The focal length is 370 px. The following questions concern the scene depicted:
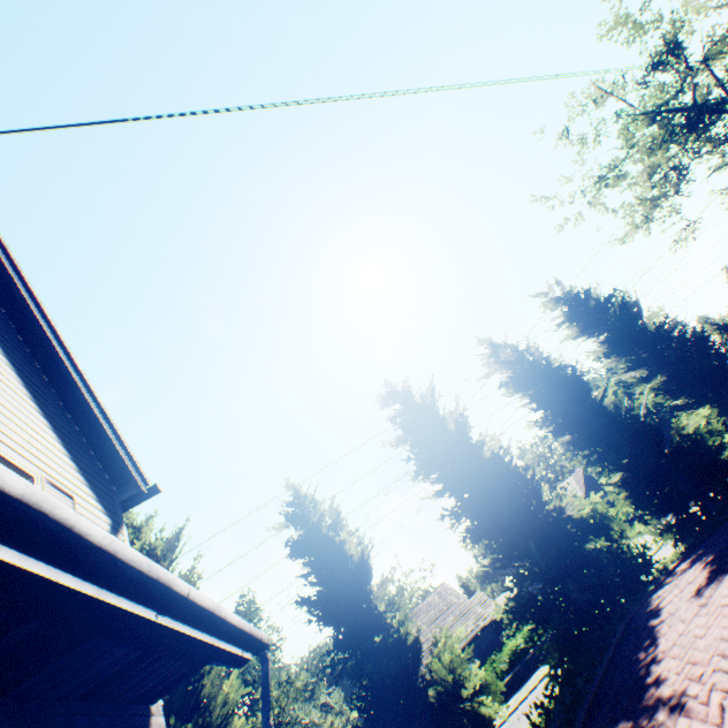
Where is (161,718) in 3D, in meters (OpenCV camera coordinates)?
(-2.49, 4.37, 4.52)

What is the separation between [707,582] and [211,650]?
7451 millimetres

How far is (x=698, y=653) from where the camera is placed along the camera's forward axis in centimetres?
430

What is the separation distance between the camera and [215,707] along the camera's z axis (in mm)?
9320

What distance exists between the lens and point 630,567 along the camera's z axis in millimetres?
9838

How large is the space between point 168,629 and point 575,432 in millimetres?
15505

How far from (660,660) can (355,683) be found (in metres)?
7.10

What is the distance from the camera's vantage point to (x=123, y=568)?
2309 millimetres

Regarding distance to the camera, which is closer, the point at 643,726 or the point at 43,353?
the point at 643,726

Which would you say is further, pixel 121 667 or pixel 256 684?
pixel 256 684

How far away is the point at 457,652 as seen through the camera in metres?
9.09

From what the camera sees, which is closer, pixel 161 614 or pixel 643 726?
pixel 161 614

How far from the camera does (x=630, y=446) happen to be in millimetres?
12993

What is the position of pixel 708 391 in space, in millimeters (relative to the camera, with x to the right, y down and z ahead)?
(14621, 1160, 15685)

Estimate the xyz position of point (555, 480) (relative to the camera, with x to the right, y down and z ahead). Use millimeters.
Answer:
(31053, 18953, 59690)

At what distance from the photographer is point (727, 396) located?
46.6 ft

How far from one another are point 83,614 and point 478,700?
10.5 m

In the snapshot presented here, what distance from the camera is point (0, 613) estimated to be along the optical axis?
7.46 feet

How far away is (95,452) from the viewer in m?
6.61

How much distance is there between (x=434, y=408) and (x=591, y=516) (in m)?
6.14

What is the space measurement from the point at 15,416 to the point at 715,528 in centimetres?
1569

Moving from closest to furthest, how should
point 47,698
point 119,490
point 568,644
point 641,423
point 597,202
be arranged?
point 47,698
point 119,490
point 568,644
point 641,423
point 597,202

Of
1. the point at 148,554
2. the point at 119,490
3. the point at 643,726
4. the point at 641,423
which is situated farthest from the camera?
the point at 641,423
